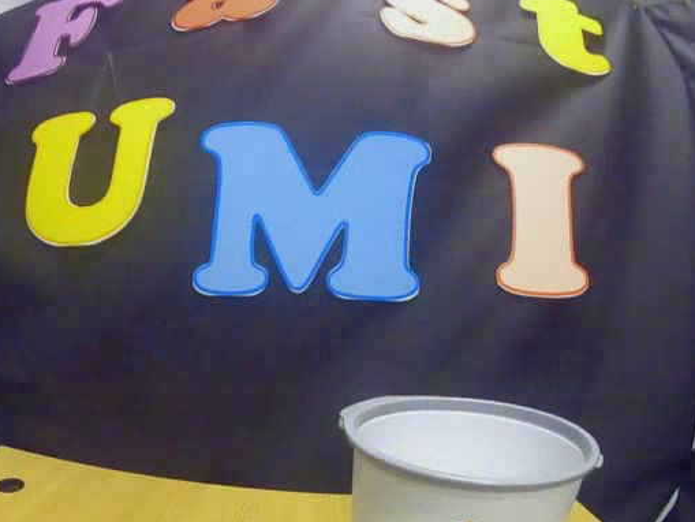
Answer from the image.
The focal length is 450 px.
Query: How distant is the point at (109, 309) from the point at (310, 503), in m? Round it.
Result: 0.45 meters
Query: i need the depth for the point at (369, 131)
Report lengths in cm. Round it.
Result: 71 centimeters
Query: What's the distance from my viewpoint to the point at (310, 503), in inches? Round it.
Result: 19 inches
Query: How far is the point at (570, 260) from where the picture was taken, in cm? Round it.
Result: 69 centimeters
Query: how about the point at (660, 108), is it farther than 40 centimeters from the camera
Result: Yes
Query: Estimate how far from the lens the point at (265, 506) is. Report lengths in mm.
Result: 476 millimeters
